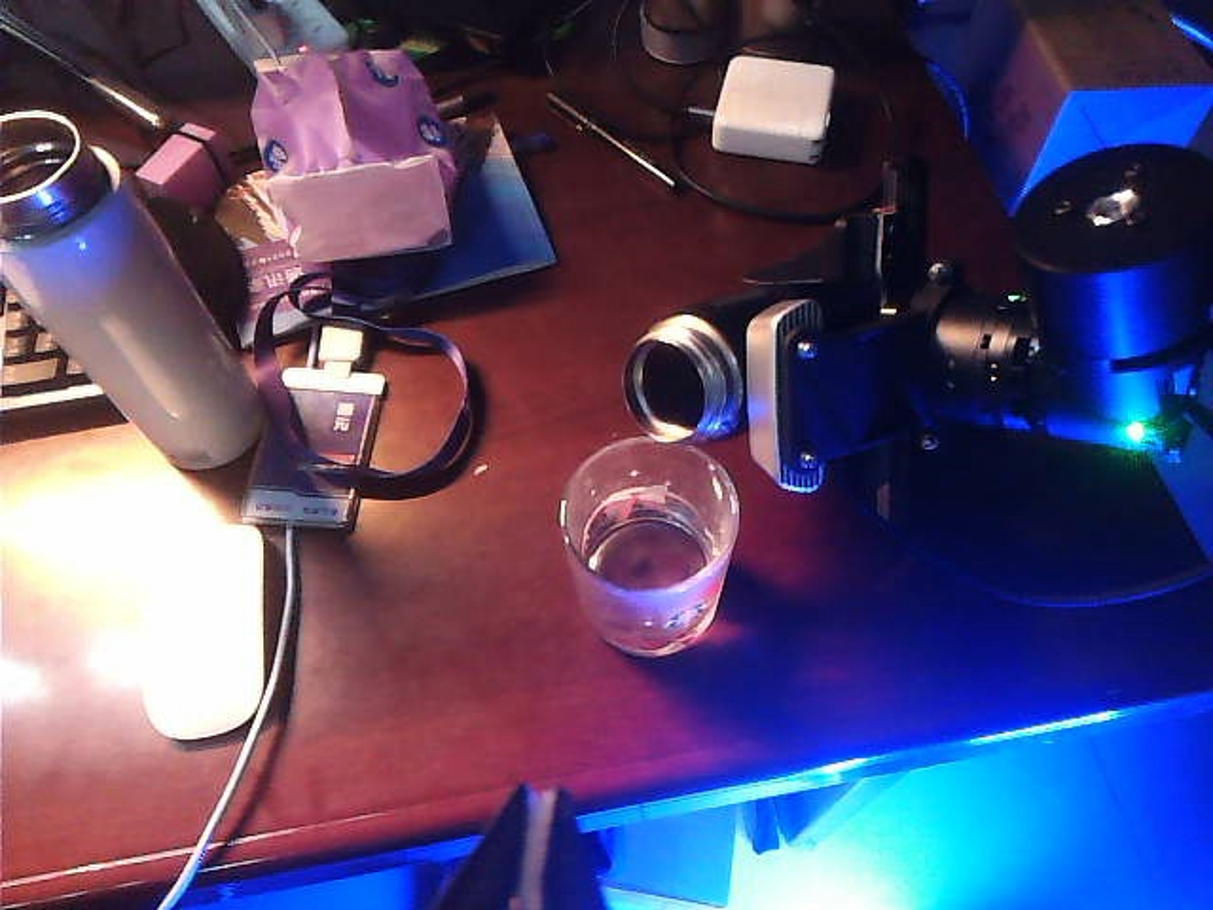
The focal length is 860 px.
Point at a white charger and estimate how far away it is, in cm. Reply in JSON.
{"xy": [774, 105], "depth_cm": 61.1}
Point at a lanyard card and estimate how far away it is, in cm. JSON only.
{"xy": [323, 427], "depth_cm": 50.9}
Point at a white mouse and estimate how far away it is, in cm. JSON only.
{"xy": [205, 636], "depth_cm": 44.1}
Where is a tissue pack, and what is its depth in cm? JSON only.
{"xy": [351, 143], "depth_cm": 50.6}
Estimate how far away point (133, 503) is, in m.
0.49
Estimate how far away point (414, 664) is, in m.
0.44
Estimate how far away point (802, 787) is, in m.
0.43
